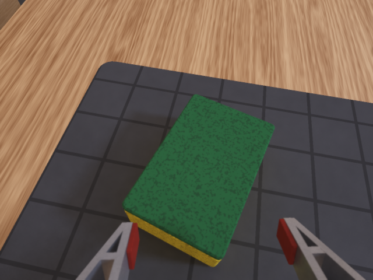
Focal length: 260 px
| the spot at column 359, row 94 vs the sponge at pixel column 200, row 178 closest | The sponge at pixel column 200, row 178. |
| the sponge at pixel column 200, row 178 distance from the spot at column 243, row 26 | 23 cm. |
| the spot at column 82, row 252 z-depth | 18 cm. |
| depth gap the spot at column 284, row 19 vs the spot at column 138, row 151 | 11 cm. |
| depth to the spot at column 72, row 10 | 33 cm. |
